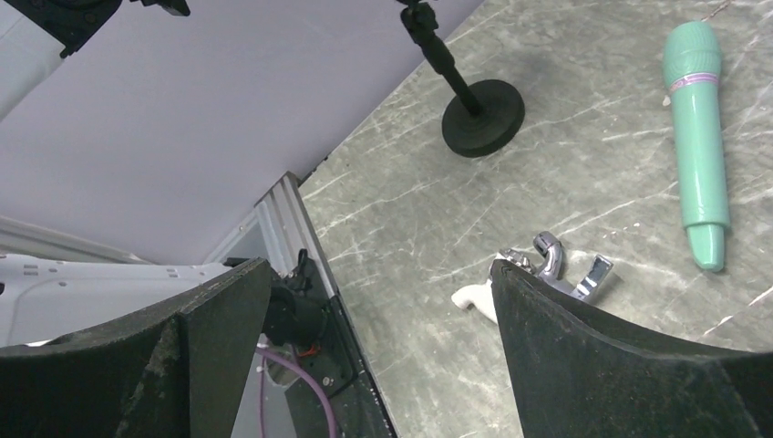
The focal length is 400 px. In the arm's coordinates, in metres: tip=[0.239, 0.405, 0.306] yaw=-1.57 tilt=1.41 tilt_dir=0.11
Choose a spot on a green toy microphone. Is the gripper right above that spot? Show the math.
Green toy microphone: pixel (691, 54)
Going straight down, the gripper lands at: (565, 365)
Gap right in the image ~ 0.174 m
Gap up in the image ~ 0.248 m
Image right, in the arm's axes = (cos(yaw), sin(yaw)) = (cos(-1.57), sin(-1.57)) = (0.001, -1.000)
Image up, in the arm's axes = (-sin(yaw), cos(yaw)) = (1.000, 0.001)
Move = gap right * image right + gap up * image up = 0.174 * (0.001, -1.000) + 0.248 * (1.000, 0.001) = (0.248, -0.174) m
New position = tip + move = (0.239, 0.405) + (0.248, -0.174) = (0.487, 0.231) m
Distance to move = sqrt(0.248**2 + (-0.174)**2) = 0.303 m
Lined up (within 0.02 m)? 0.303 >= 0.02, so no
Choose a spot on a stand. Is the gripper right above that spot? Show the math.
Stand: pixel (484, 114)
Going straight down, the gripper lands at: (565, 365)
Gap right in the image ~ -0.032 m
Gap up in the image ~ 0.299 m
Image right, in the arm's axes = (cos(yaw), sin(yaw)) = (cos(-1.57), sin(-1.57)) = (0.001, -1.000)
Image up, in the arm's axes = (-sin(yaw), cos(yaw)) = (1.000, 0.001)
Move = gap right * image right + gap up * image up = -0.032 * (0.001, -1.000) + 0.299 * (1.000, 0.001) = (0.299, 0.032) m
New position = tip + move = (0.239, 0.405) + (0.299, 0.032) = (0.538, 0.437) m
Distance to move = sqrt(0.299**2 + 0.032**2) = 0.301 m
Lined up (within 0.02 m)? 0.301 >= 0.02, so no
